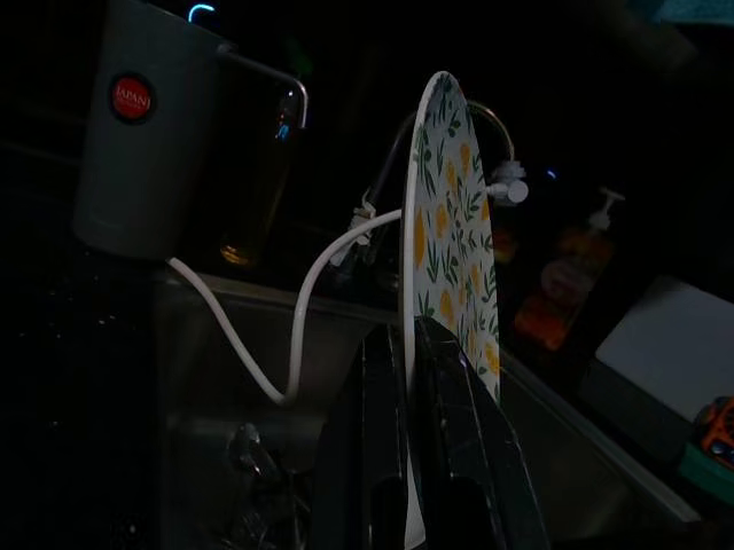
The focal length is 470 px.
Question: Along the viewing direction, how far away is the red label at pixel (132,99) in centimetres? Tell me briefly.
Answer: Estimated at 42.9 centimeters.

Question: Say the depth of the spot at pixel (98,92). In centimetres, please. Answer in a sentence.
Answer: The camera is 44.0 centimeters from the spot at pixel (98,92).

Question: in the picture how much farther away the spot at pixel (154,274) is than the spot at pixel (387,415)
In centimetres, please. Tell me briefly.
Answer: by 44.1 centimeters

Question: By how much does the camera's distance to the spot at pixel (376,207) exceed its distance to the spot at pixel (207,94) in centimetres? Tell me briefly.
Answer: Something like 24.0 centimeters.

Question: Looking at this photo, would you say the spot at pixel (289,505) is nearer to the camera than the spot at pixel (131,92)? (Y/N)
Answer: N

